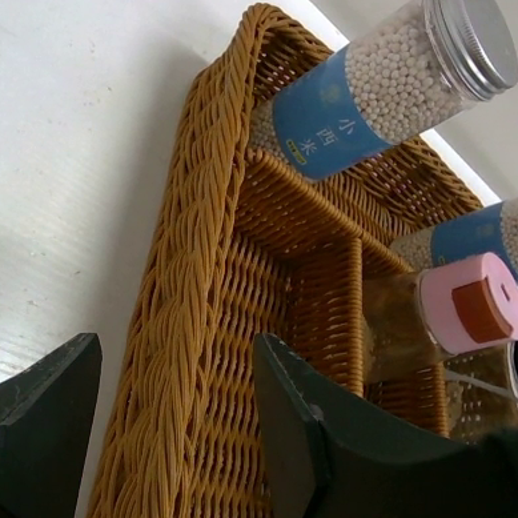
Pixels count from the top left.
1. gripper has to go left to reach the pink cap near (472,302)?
No.
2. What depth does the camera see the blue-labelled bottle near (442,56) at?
About 22.6 cm.
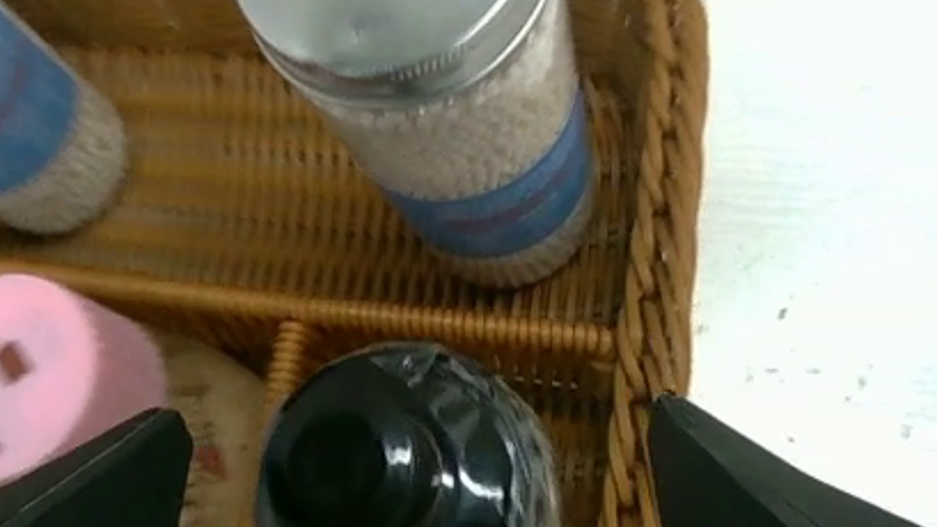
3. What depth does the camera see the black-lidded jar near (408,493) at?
About 15.5 cm.
